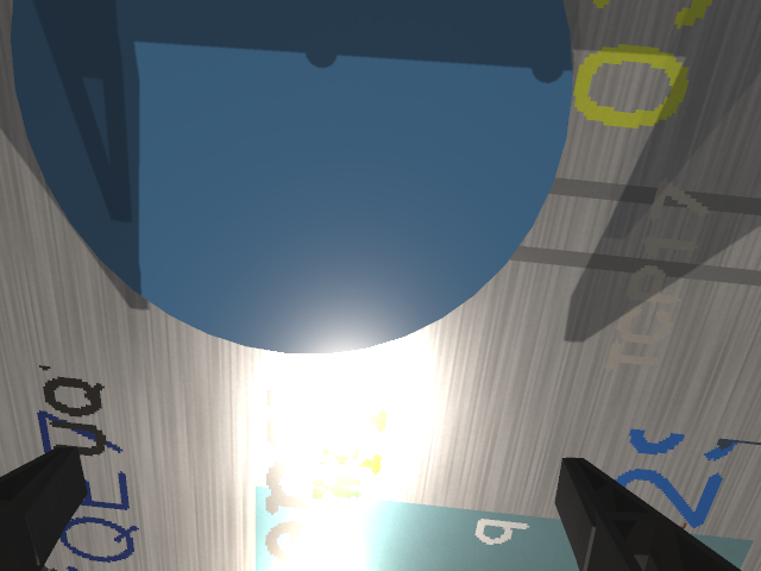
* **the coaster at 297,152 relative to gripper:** Left by 0.5 cm, up by 5.5 cm, forward by 2.4 cm.
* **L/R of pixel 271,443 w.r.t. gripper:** Left.
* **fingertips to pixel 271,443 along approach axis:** 3.0 cm.
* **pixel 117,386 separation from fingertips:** 6.1 cm.
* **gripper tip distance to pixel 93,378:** 6.5 cm.
